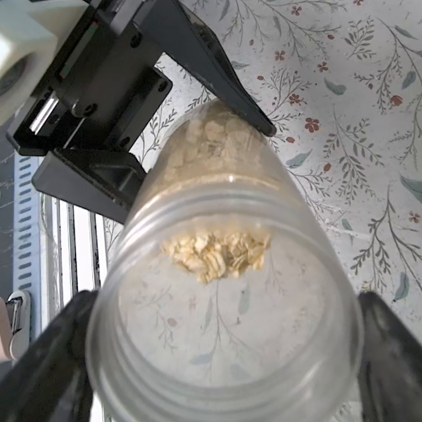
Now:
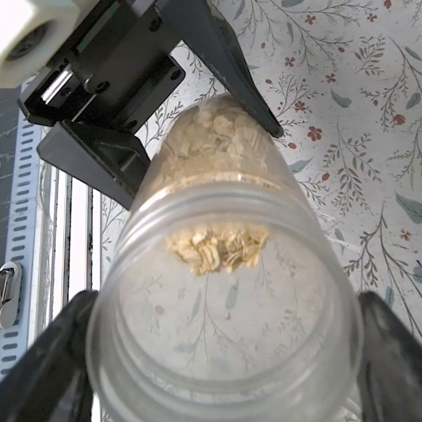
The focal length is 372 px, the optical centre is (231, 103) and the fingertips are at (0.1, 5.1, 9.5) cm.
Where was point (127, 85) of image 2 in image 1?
[116, 104]
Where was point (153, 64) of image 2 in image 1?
[138, 79]
